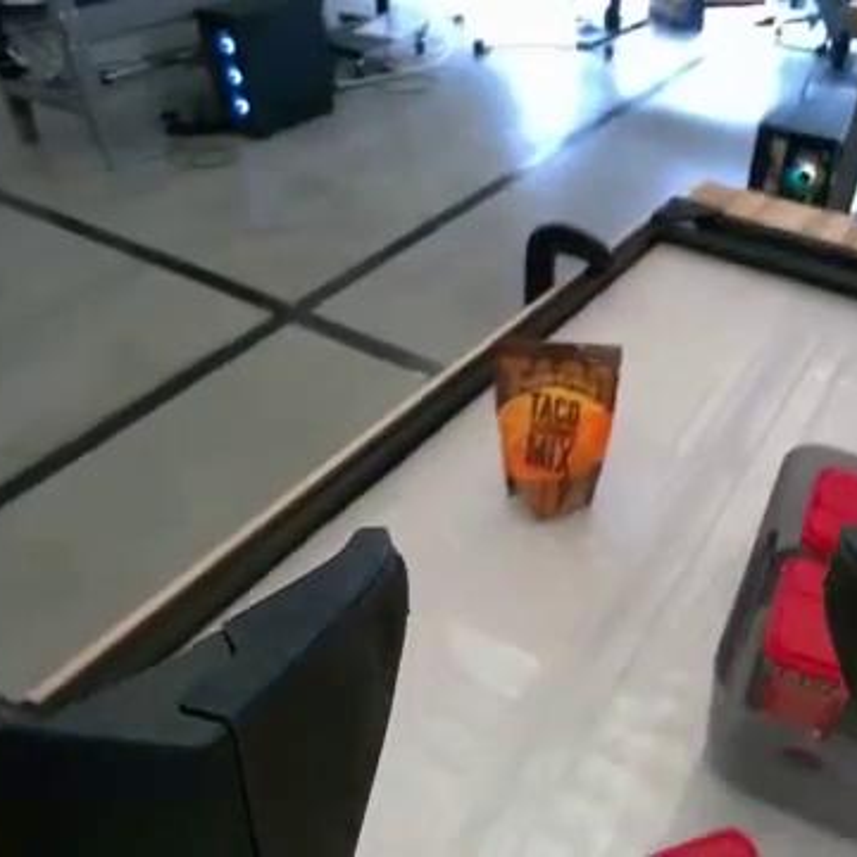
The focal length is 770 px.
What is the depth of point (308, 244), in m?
2.826
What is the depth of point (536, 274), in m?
0.854
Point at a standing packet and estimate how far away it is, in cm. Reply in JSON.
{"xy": [555, 429], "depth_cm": 51.4}
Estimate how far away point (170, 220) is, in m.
2.980
